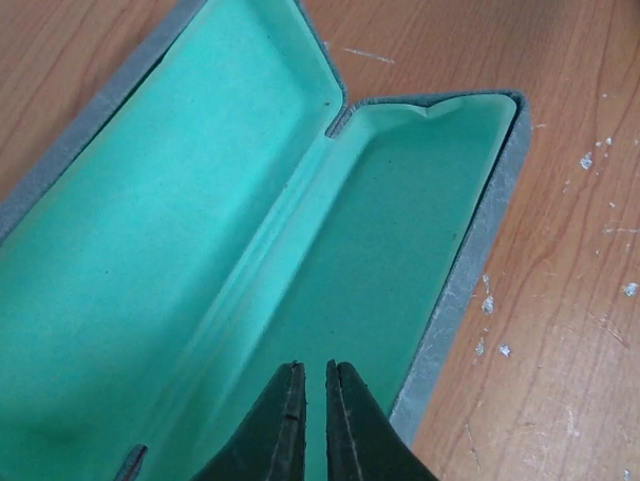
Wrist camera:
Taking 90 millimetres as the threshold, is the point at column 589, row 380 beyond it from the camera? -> Yes
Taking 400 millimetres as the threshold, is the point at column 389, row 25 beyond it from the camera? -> No
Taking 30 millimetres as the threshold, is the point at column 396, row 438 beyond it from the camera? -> Yes
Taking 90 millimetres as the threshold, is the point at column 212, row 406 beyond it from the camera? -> Yes
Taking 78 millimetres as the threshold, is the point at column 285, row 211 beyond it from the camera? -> Yes
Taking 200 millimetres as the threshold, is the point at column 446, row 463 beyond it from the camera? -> No
